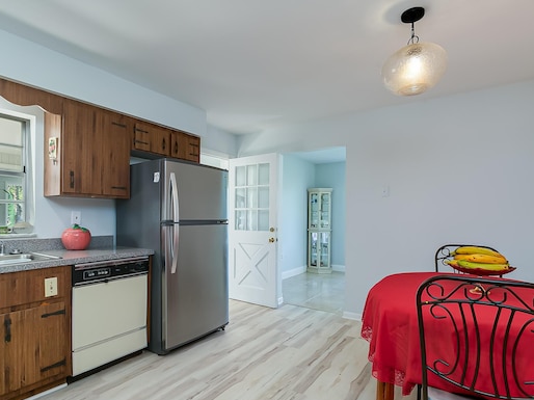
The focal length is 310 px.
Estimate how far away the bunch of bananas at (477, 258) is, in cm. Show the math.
Opposite edges: (445, 259), (510, 265)
Real size ≈ 34.9 cm
Size in pixels = √((510 − 445)² + (265 − 259)²) = 65 px
Distance from the camera = focal length × real size / size in pixels = 310 × 34.9 / 65 = 166.4 cm
